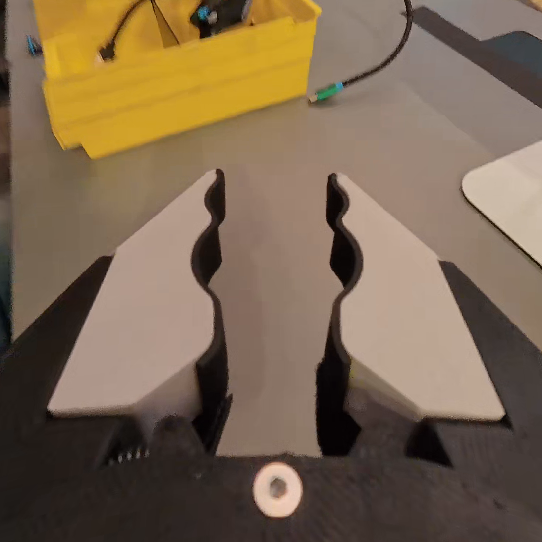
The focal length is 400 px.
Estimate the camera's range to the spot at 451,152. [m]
0.404 meters
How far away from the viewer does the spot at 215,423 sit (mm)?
281 millimeters
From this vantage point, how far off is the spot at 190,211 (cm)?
10.8 centimeters
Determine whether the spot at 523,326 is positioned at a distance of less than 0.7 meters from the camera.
yes
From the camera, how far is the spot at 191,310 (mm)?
82 millimeters
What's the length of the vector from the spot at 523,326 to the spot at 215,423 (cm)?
23.3 centimeters
